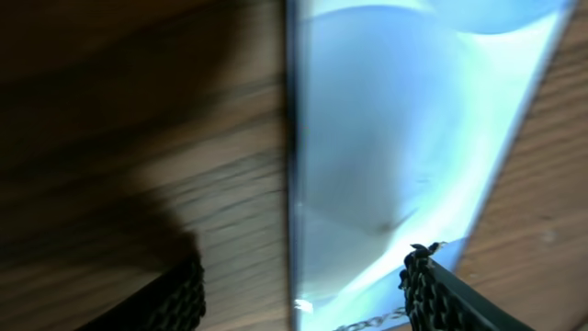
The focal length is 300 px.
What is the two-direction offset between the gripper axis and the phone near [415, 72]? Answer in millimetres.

right by 33 and up by 60

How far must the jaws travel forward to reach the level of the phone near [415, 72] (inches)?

0.5

